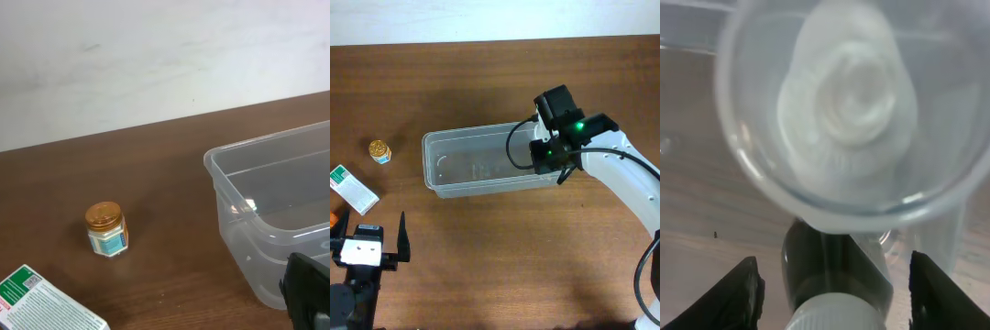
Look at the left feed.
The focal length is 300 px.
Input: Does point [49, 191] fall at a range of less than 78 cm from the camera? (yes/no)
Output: yes
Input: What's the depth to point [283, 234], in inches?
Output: 8.3 in
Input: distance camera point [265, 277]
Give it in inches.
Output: 9.5 in
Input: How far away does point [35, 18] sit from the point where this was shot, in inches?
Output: 19.8 in
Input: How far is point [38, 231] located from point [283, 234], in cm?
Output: 30.5 cm
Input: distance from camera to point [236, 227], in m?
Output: 0.272 m
